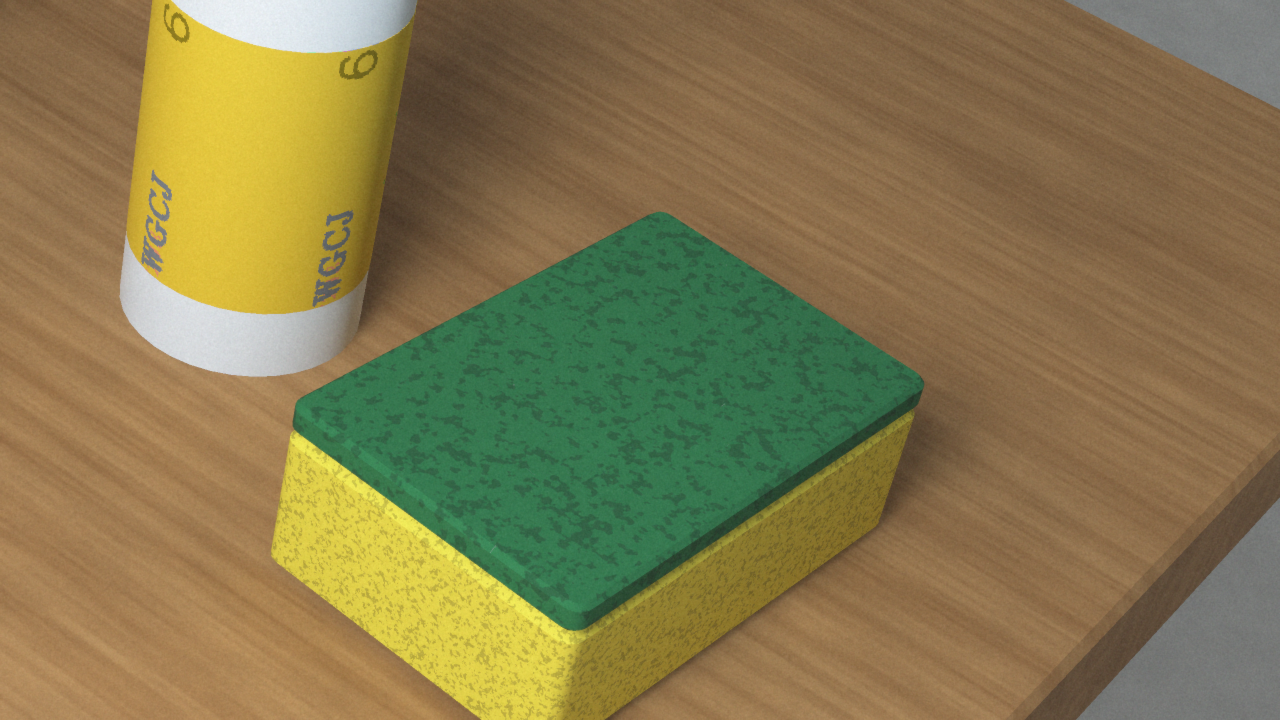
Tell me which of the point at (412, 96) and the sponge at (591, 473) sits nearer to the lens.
sponge at (591, 473)
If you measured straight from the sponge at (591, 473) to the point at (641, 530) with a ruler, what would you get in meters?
0.015
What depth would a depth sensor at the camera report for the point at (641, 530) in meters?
0.464
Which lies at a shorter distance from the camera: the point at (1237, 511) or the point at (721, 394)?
point at (721, 394)
